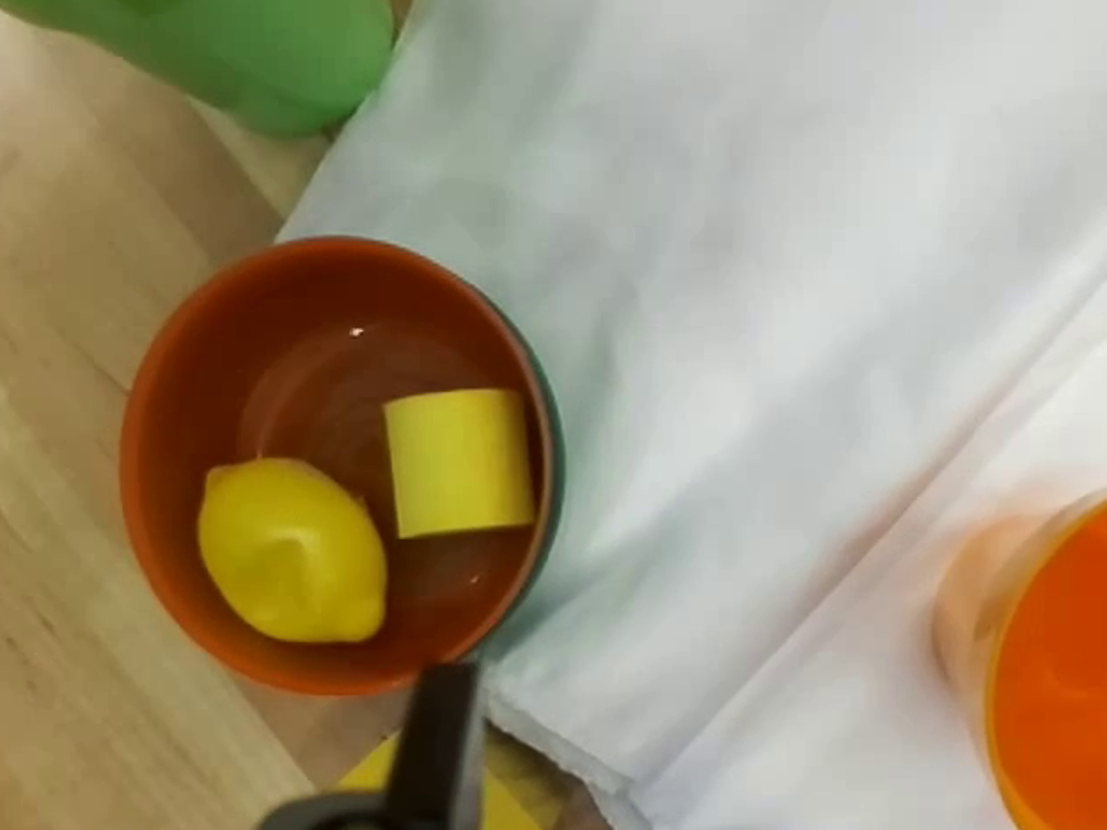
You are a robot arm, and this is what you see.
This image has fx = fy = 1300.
For the yellow block at (513, 820) versus the yellow cylinder in the camera frame, the vertical direction is down.
direction to move the yellow block at (513, 820) to reach the lemon, left or right: left
Since the yellow cylinder won't move, the lemon must go to the right in the image to meet it.
Toward the lemon, the yellow block at (513, 820) must move in the image in this vertical direction: up.
